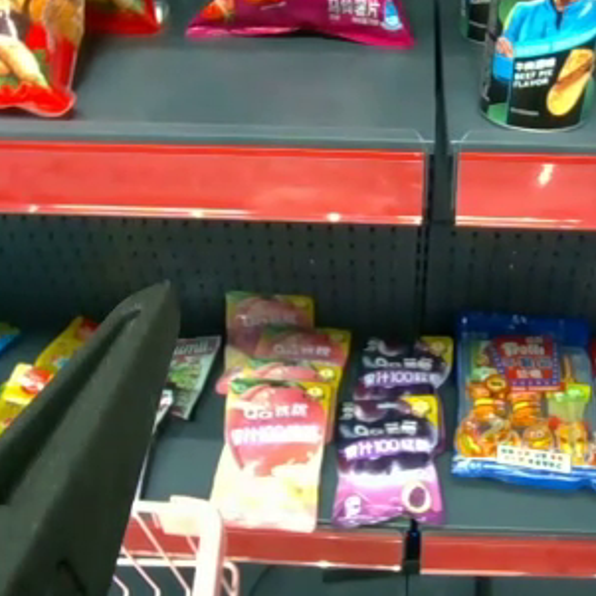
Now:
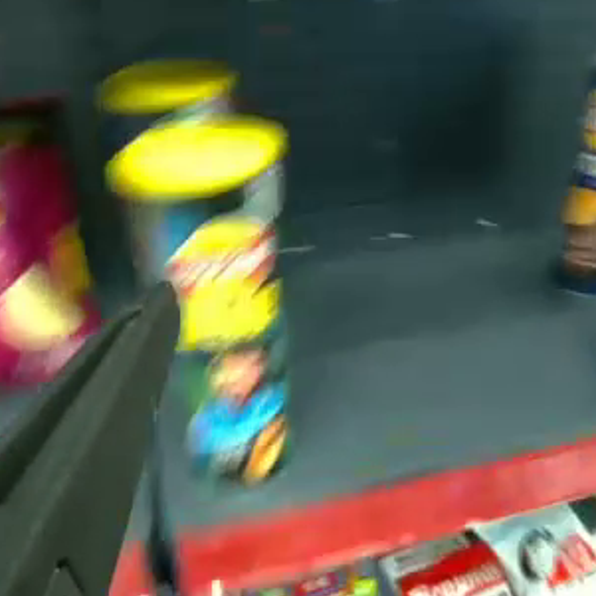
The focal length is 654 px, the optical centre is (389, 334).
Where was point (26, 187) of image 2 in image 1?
out of view
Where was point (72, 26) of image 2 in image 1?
out of view
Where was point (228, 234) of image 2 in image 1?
out of view
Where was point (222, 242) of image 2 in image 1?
out of view
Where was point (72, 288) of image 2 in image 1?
out of view
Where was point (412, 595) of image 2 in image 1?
out of view
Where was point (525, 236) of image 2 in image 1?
out of view
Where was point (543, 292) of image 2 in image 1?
out of view
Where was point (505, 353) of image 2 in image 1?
out of view
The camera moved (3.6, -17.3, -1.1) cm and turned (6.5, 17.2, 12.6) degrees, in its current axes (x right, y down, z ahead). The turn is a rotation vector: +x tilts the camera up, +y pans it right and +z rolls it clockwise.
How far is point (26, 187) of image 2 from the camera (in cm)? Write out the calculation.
Same point in image 1: out of view, so can't triangulate
Depth by eye ≈ 46.7 cm
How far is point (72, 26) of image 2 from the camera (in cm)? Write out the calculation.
Same point in image 1: out of view, so can't triangulate
Depth by eye ≈ 49.5 cm
